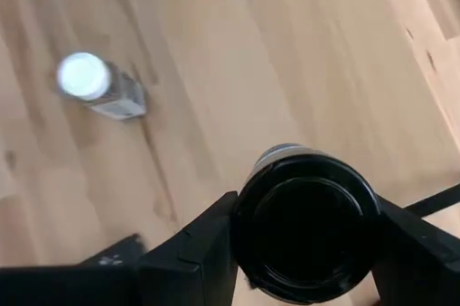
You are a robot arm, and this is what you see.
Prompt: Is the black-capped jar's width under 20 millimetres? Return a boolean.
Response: false

